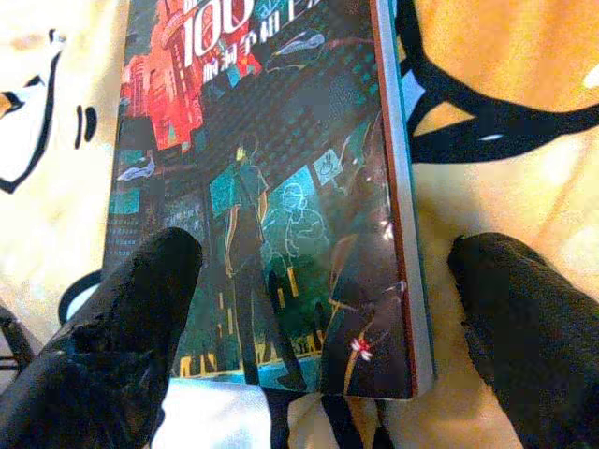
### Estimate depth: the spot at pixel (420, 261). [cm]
8.7 cm

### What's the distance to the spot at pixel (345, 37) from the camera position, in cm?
9.9 cm

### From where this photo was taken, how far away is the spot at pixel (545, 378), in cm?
6.4 cm

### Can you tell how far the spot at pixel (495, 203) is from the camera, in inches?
3.8 in

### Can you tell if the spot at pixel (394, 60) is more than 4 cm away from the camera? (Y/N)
Y

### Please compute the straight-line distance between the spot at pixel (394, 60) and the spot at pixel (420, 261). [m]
0.049 m

